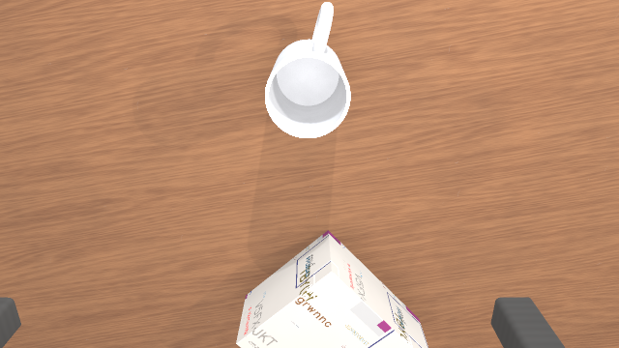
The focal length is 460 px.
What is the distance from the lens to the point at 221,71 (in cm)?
44.4

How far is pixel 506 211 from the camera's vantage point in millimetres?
502

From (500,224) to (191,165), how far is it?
0.343 meters

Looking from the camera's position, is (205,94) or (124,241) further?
(124,241)

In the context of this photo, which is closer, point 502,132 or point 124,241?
point 502,132

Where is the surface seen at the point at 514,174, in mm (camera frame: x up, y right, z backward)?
(-1, 217, -485)

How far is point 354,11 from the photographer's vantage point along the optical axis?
16.66 inches

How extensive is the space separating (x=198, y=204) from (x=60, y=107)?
0.548 feet

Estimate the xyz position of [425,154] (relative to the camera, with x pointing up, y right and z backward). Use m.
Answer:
(0.021, 0.120, -0.476)

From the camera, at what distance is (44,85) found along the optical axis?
0.448 m

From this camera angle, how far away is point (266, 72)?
444 mm

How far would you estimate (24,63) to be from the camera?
0.440 m

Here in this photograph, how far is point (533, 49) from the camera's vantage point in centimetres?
43.7

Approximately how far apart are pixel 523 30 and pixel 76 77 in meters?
0.429

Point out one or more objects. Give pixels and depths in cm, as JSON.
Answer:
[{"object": "mug", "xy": [309, 84], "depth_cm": 44.5}, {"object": "box", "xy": [326, 305], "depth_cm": 45.0}]

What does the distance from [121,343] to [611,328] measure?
0.606 metres

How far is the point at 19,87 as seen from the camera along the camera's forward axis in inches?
17.68

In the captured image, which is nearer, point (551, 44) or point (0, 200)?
point (551, 44)
